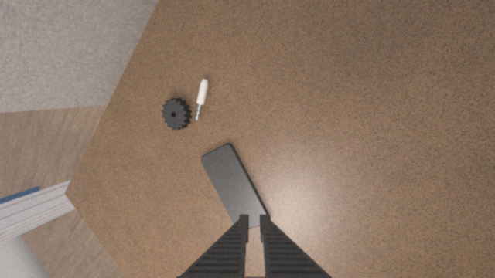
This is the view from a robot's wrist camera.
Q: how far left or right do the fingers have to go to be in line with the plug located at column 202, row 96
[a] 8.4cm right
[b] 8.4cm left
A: b
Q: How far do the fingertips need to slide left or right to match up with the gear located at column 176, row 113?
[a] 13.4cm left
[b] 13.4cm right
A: a
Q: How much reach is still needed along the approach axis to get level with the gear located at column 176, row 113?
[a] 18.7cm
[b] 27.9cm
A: a
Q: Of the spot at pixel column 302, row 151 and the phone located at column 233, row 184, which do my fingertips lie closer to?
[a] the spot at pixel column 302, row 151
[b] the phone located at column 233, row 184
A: a
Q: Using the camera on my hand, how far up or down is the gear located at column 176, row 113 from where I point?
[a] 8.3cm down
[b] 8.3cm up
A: b
